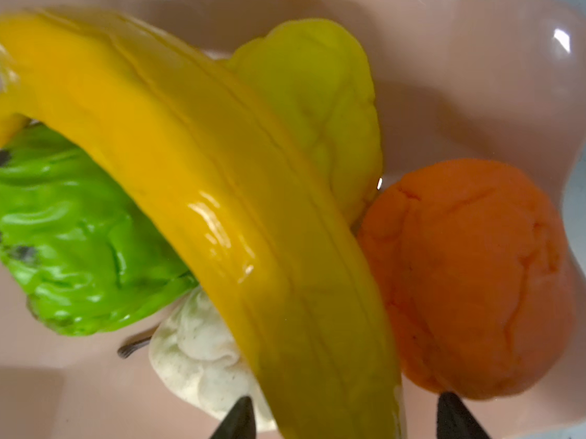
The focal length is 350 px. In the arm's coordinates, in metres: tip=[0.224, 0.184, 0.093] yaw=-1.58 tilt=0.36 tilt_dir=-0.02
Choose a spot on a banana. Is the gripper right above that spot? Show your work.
Banana: pixel (213, 210)
Spot straight below the gripper: (338, 412)
Error right in the picture ≈ -0.023 m
Error up in the picture ≈ 0.053 m
Picture right, in the arm's axes = (cos(yaw), sin(yaw)) = (cos(-1.58), sin(-1.58)) = (-0.009, -1.000)
Picture up, in the arm's axes = (-sin(yaw), cos(yaw)) = (1.000, -0.009)
Move = error right · picture right + error up · picture up = -0.023 · (-0.009, -1.000) + 0.053 · (1.000, -0.009) = (0.053, 0.023) m
Target = tip + move = (0.224, 0.184) + (0.053, 0.023) = (0.277, 0.207) m
Length of the move = √(0.053² + 0.023²) = 0.058 m
Lined up (within 0.02 m)? 0.058 ≥ 0.02, so no
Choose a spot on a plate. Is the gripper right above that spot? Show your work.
Plate: pixel (510, 64)
Spot straight below the gripper: (338, 412)
Error right in the picture ≈ 0.056 m
Error up in the picture ≈ 0.093 m
Picture right, in the arm's axes = (cos(yaw), sin(yaw)) = (cos(-1.58), sin(-1.58)) = (-0.009, -1.000)
Picture up, in the arm's axes = (-sin(yaw), cos(yaw)) = (1.000, -0.009)
Move = error right · picture right + error up · picture up = 0.056 · (-0.009, -1.000) + 0.093 · (1.000, -0.009) = (0.092, -0.057) m
Target = tip + move = (0.224, 0.184) + (0.092, -0.057) = (0.316, 0.127) m
Length of the move = √(0.092² + (-0.057)²) = 0.108 m
Lined up (within 0.02 m)? 0.108 ≥ 0.02, so no
